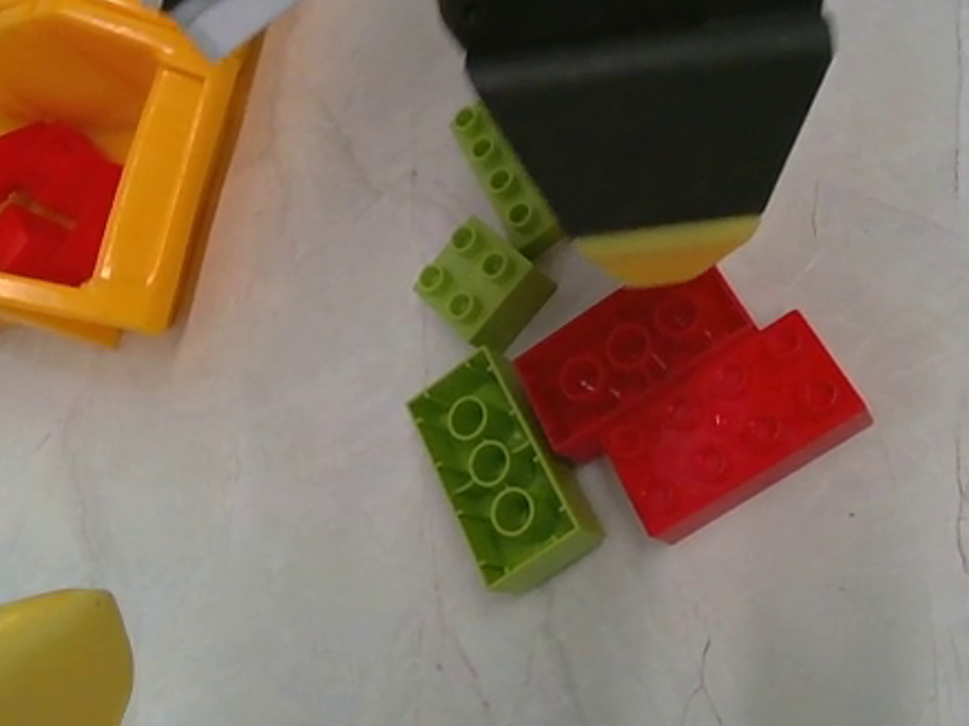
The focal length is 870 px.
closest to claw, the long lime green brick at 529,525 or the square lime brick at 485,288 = long lime green brick
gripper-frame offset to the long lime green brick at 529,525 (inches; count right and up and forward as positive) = (-0.3, -3.2, 4.6)
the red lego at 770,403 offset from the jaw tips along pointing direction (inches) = 4.7
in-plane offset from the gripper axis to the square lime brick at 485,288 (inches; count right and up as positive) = (-0.8, -1.6)
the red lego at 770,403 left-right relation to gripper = right
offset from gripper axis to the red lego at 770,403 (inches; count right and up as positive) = (2.2, -1.8)
